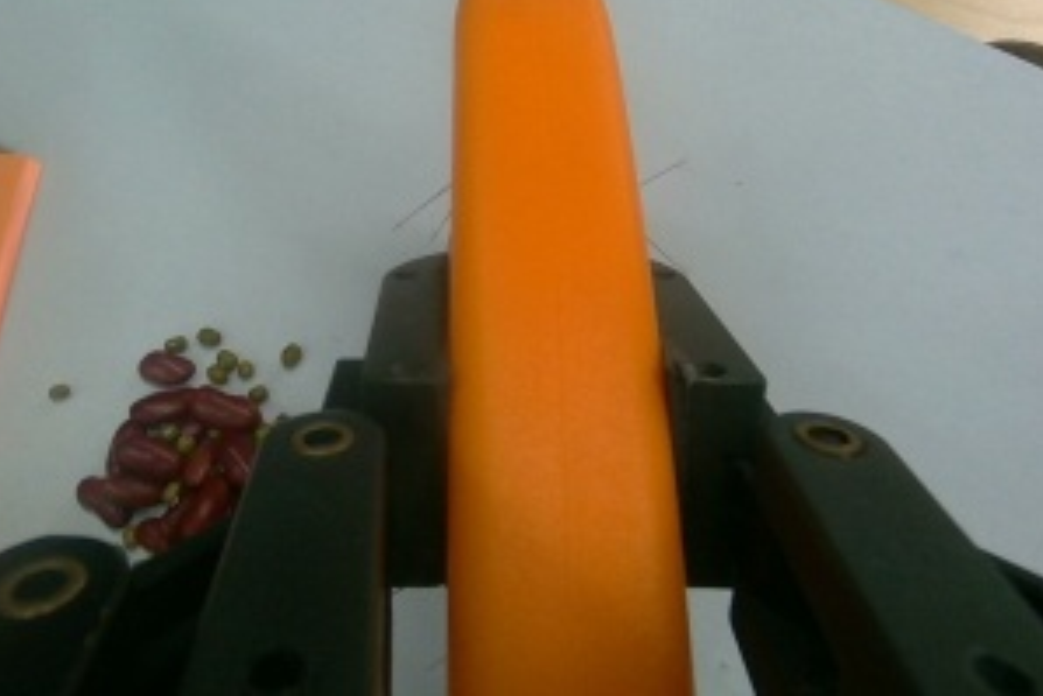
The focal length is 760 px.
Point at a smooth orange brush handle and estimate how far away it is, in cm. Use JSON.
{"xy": [568, 617], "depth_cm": 6.7}
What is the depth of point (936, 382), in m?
0.18
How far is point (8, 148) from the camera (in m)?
0.22
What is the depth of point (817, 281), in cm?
19.7
